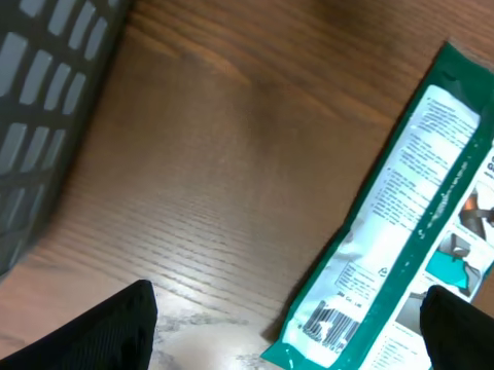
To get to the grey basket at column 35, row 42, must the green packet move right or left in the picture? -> left
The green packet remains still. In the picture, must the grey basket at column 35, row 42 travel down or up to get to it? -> down
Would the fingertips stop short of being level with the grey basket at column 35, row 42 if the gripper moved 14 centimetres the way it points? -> no
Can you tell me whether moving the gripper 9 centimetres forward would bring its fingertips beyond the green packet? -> no
